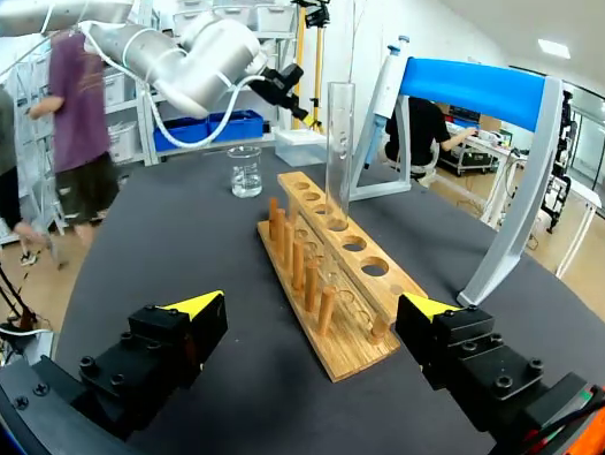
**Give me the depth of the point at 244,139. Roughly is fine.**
Around 171 cm.

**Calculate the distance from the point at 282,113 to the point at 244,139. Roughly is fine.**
Around 67 cm.

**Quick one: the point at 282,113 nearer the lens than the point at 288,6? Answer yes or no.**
No.

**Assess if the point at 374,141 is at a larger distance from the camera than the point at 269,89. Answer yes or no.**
No.

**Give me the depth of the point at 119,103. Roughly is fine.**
Around 124 cm.

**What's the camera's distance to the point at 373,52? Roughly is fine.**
Around 217 cm.

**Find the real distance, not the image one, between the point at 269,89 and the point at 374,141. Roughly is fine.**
Around 27 cm.

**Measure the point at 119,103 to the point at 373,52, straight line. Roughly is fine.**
Around 262 cm.

